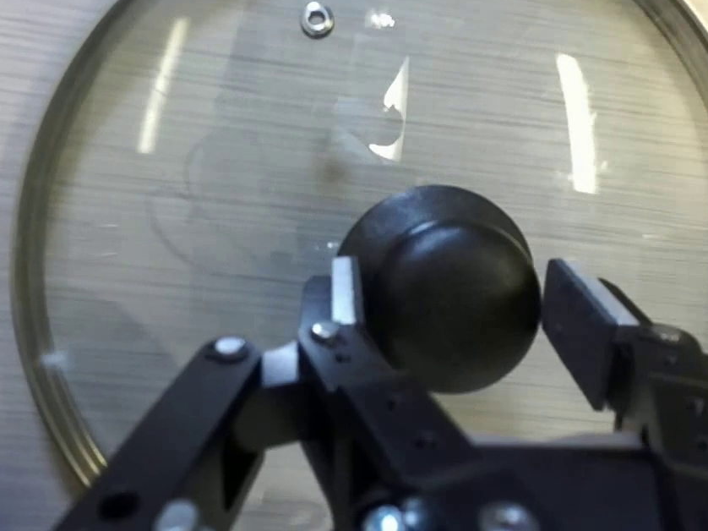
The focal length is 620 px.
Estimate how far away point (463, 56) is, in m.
0.202
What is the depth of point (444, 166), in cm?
20.5
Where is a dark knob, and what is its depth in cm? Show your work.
Location: (452, 311)
Opposite edges: (409, 188), (485, 387)
Size in the image = √((485 − 409)² + (387 − 188)²) = 213 px
Physical size ≈ 5.9 cm
Distance = focal length × physical size / size in the image = 620 × 5.9 / 213 = 17.2 cm
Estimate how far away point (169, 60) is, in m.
0.192
